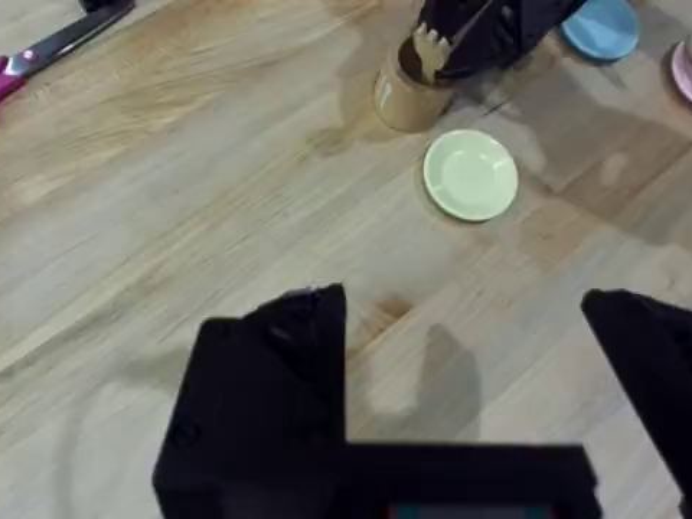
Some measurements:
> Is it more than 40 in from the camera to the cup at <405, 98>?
no
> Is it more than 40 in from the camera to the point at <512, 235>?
no
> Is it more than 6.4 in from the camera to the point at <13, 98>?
yes
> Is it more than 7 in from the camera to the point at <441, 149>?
yes
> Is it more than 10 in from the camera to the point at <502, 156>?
yes
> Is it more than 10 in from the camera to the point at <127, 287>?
yes
